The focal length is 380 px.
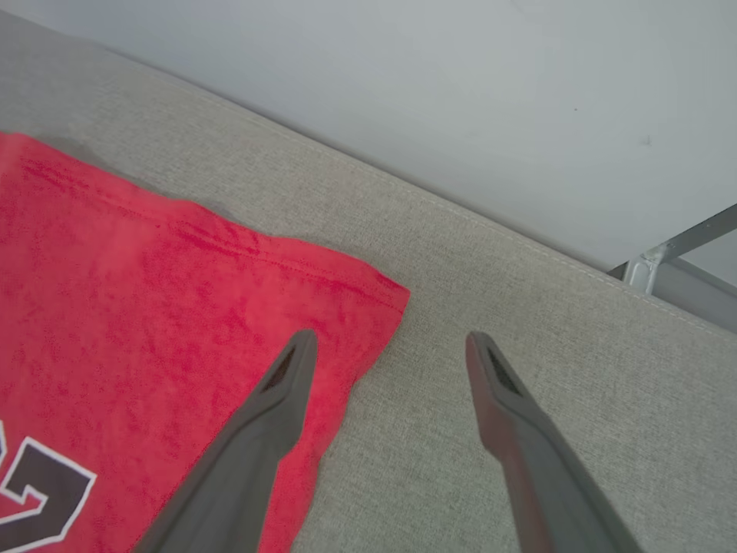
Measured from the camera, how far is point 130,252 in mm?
225

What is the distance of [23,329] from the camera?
208mm

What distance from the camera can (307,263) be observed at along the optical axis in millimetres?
228

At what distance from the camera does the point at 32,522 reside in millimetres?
181

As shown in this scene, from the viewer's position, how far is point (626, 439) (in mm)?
204

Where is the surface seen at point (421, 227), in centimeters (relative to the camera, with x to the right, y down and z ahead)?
(3.3, -3.0, 23.6)

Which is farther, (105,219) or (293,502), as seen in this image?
(105,219)

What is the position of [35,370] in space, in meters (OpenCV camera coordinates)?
(-0.176, 0.050, 0.201)

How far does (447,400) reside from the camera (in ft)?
0.671

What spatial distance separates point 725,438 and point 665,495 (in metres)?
0.057

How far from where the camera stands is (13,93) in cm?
26.1

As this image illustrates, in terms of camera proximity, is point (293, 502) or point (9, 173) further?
point (9, 173)

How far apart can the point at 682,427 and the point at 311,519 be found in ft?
0.709

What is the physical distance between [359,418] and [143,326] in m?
0.127

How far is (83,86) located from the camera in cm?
26.7

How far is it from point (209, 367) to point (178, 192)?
0.112 meters

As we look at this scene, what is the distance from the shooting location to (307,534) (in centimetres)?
18.3

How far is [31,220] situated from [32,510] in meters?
0.160

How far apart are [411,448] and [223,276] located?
141 millimetres

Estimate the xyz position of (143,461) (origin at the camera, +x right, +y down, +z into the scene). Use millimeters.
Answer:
(-111, 91, 189)

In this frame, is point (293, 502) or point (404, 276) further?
point (404, 276)
